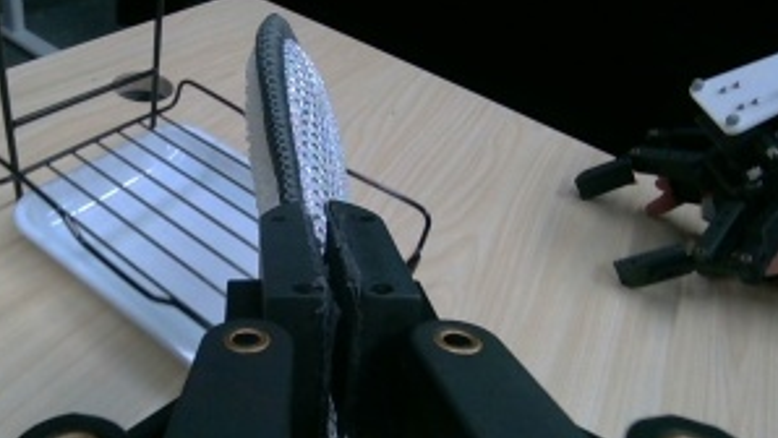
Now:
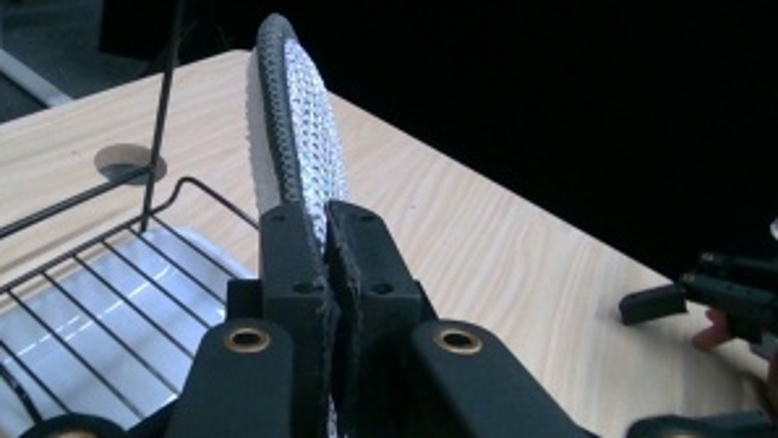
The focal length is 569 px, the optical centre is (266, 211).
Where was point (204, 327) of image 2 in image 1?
[205, 198]
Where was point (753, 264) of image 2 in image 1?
[687, 132]
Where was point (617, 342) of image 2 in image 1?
[573, 213]
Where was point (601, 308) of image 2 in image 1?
[562, 187]
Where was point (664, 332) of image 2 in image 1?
[619, 204]
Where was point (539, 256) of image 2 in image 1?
[508, 150]
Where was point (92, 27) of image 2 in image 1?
[110, 3]
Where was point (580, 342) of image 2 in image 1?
[538, 213]
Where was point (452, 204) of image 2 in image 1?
[430, 111]
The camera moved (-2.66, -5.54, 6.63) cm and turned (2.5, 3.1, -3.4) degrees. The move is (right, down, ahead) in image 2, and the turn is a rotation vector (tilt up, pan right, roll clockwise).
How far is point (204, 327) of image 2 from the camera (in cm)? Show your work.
Match in image 1: (205, 198)
Lens distortion: small
Without the rotation = (205, 198) rotated by (-2.5, -3.1, 3.4) degrees = (174, 218)
Shift in y = 218 - 327 = -109 px
Pixels from centre = 218 - 211 = 7 px
Depth = (focal length * move down - pixels from centre * move ahead) / shift = (569 * (-5.54) - 7 * 6.63) / (-109) = (-3152.26 - 46.41) / (-109) = -3198.67 / (-109) = 29.3 cm
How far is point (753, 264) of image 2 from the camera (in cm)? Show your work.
Match in image 1: (687, 132)
Lens distortion: small
Without the rotation = (687, 132) rotated by (-2.5, -3.1, 3.4) degrees = (643, 183)
Shift in x = 643 - 753 = -110 px
Pixels from centre = 643 - 266 = 377 px
Depth = (focal length * move right - pixels from centre * move ahead) / shift = (569 * (-2.66) - 377 * 6.63) / (-110) = (-1513.54 - 2499.51) / (-110) = -4013.05 / (-110) = 36.5 cm
